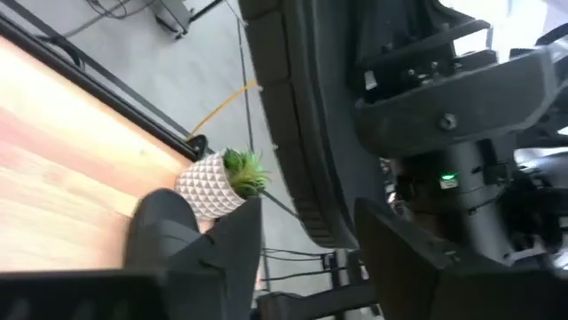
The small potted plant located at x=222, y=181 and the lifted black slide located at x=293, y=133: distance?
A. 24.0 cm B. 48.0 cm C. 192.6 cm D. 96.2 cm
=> B. 48.0 cm
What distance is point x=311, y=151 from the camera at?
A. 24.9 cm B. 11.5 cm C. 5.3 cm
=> B. 11.5 cm
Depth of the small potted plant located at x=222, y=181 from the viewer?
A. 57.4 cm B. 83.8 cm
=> A. 57.4 cm
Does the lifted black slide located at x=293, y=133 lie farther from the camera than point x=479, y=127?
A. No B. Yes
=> B. Yes
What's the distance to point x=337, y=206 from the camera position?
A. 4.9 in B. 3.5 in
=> A. 4.9 in
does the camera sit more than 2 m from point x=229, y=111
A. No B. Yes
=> B. Yes
